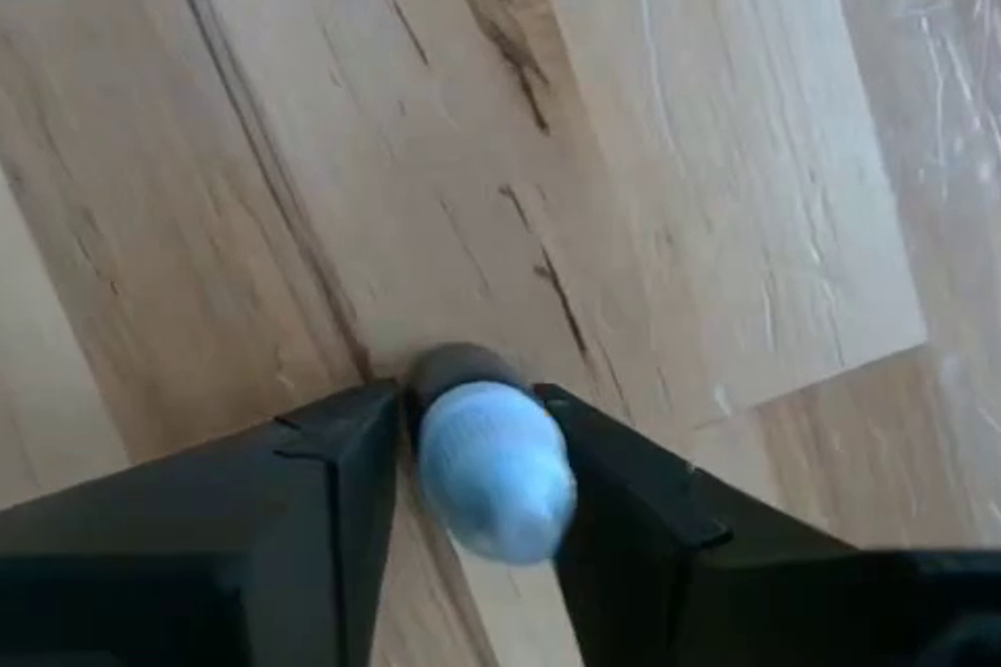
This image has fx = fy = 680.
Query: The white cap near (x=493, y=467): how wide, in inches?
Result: Roughly 0.7 in.
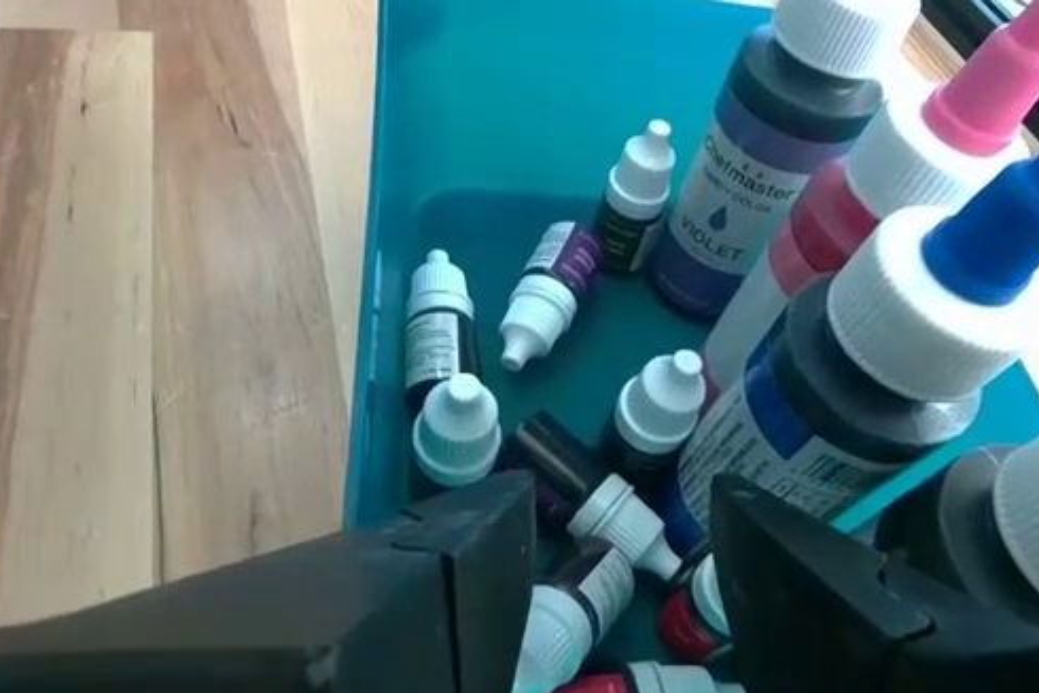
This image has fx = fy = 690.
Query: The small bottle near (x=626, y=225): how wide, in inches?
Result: Roughly 0.6 in.
